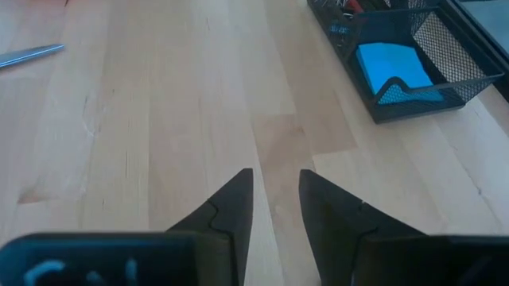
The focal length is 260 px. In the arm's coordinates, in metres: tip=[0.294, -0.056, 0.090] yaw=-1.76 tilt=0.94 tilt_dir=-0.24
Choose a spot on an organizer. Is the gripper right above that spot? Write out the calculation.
Organizer: pixel (462, 71)
Where the gripper would land: (257, 240)
Offset right in the picture ≈ 0.208 m
Offset up in the picture ≈ 0.163 m
Picture right, in the arm's axes = (cos(yaw), sin(yaw)) = (cos(-1.76), sin(-1.76)) = (-0.188, -0.982)
Picture up, in the arm's axes = (-sin(yaw), cos(yaw)) = (0.982, -0.188)
Move = offset right * picture right + offset up * picture up = 0.208 * (-0.188, -0.982) + 0.163 * (0.982, -0.188) = (0.121, -0.235) m
Goal = tip + move = (0.294, -0.056) + (0.121, -0.235) = (0.415, -0.291) m
Distance to move = sqrt(0.121^2 + (-0.235)^2) = 0.264 m
Lined up (within 0.02 m)? 0.264 >= 0.02, so no
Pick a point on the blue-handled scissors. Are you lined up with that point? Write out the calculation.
Blue-handled scissors: pixel (13, 58)
Where the gripper would land: (257, 240)
Offset right in the picture ≈ -0.248 m
Offset up in the picture ≈ 0.165 m
Picture right, in the arm's axes = (cos(yaw), sin(yaw)) = (cos(-1.76), sin(-1.76)) = (-0.188, -0.982)
Picture up, in the arm's axes = (-sin(yaw), cos(yaw)) = (0.982, -0.188)
Move = offset right * picture right + offset up * picture up = -0.248 * (-0.188, -0.982) + 0.165 * (0.982, -0.188) = (0.209, 0.213) m
Goal = tip + move = (0.294, -0.056) + (0.209, 0.213) = (0.503, 0.157) m
Distance to move = sqrt(0.209^2 + 0.213^2) = 0.298 m
Lined up (within 0.02 m)? 0.298 >= 0.02, so no
